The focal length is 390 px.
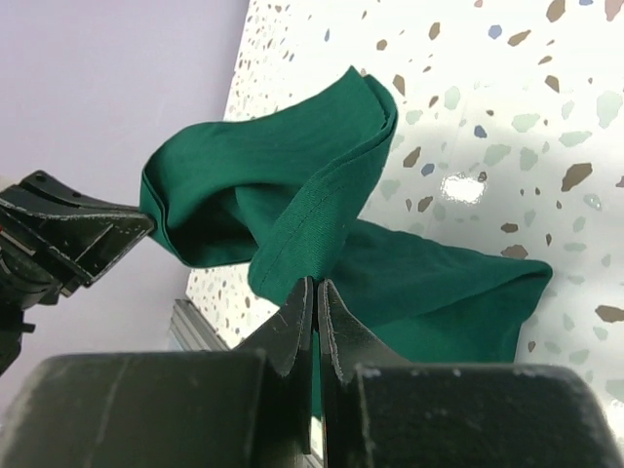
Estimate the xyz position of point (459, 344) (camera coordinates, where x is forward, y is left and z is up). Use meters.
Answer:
(0.285, -0.104, -0.078)

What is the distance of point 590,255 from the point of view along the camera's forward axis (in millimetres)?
267

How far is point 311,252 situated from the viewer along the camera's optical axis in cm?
14.9

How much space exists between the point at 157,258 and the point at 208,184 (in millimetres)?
640

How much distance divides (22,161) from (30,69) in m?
0.151

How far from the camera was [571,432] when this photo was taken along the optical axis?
0.030 meters

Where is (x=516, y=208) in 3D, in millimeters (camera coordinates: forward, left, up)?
(310, -160, 26)

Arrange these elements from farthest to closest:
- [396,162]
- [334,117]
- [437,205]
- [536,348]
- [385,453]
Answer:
1. [396,162]
2. [437,205]
3. [536,348]
4. [334,117]
5. [385,453]

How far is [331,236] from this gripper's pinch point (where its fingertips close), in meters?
0.020

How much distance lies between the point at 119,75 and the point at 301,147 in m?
0.617

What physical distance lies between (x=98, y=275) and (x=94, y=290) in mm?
516

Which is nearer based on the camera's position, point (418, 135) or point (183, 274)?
point (418, 135)

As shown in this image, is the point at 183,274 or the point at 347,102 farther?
the point at 183,274

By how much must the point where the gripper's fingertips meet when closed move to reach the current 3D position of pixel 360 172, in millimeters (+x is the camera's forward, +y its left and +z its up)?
(14, -19, 47)

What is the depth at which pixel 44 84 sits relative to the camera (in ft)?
2.087

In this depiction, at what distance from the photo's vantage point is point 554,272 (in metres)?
0.283

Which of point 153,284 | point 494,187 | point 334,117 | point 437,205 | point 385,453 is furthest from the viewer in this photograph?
point 153,284

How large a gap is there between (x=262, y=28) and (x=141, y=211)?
0.532 m

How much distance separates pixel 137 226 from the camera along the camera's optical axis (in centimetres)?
31.8

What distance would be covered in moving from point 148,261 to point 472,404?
87.2 cm

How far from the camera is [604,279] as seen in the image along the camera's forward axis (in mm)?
259

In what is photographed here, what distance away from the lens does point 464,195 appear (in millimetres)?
347

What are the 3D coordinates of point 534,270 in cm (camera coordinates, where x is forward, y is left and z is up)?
(27.6, -15.6, -2.2)

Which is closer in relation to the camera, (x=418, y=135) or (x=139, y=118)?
(x=418, y=135)

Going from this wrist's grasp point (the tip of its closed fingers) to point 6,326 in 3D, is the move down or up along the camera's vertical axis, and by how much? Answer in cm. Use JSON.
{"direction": "down", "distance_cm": 6.7}

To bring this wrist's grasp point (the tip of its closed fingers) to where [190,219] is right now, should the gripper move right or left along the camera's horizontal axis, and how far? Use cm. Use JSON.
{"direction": "left", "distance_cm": 9.9}

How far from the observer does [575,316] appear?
269 millimetres
